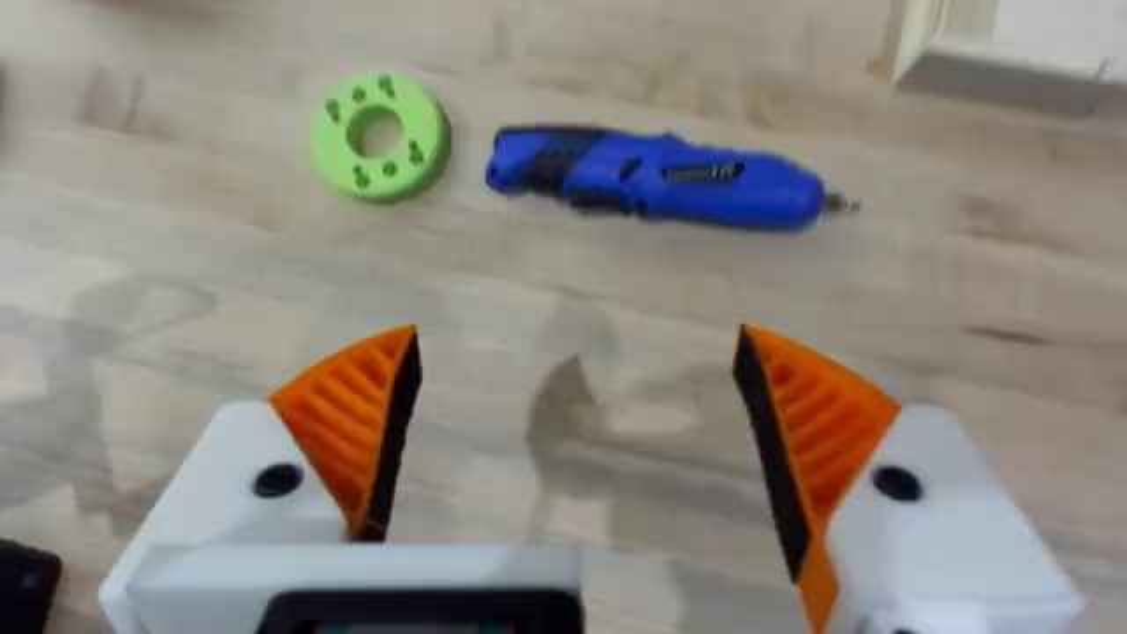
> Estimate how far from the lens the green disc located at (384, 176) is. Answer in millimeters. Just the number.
418
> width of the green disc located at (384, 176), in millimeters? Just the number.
90
